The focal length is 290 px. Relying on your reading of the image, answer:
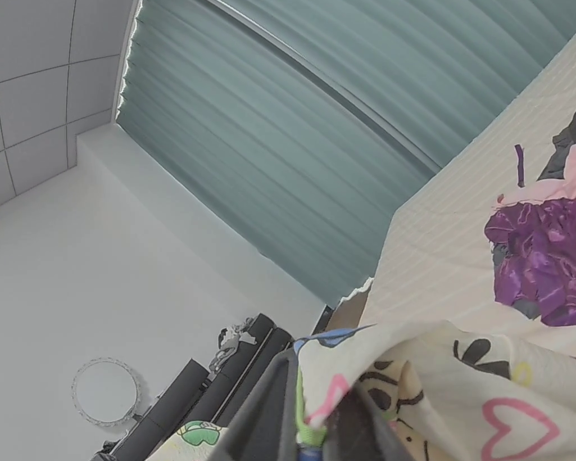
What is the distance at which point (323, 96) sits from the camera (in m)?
1.630

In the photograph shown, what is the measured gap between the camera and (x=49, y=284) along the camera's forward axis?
6.347 feet

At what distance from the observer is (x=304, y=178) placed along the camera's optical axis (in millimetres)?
2031

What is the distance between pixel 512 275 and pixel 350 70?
1427 mm

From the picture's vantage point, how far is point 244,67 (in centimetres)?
172.9

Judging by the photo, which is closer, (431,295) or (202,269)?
(431,295)

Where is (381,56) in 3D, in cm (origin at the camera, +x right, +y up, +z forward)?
(50.3, 92.8, 134.7)

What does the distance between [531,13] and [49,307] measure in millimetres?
3557

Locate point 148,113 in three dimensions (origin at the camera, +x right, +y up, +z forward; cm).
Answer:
(-126.6, 102.8, 234.1)

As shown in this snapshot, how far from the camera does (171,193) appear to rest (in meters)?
2.494

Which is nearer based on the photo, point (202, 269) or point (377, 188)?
point (377, 188)

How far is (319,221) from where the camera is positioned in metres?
2.176

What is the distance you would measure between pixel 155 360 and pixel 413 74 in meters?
2.594

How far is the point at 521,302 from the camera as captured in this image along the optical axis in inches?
15.27

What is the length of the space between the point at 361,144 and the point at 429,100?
1.606ft

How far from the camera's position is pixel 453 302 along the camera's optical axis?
23.42 inches

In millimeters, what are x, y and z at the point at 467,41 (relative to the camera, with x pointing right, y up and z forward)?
(899, 930, 1111)

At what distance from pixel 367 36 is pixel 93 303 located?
2.652 m

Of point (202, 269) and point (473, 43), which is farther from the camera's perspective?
point (202, 269)

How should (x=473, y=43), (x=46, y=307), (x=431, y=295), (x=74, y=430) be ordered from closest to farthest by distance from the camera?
(x=431, y=295), (x=473, y=43), (x=74, y=430), (x=46, y=307)

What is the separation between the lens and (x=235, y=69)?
1.762 m

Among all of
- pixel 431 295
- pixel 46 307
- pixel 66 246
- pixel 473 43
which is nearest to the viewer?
pixel 431 295

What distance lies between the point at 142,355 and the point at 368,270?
6.153 feet
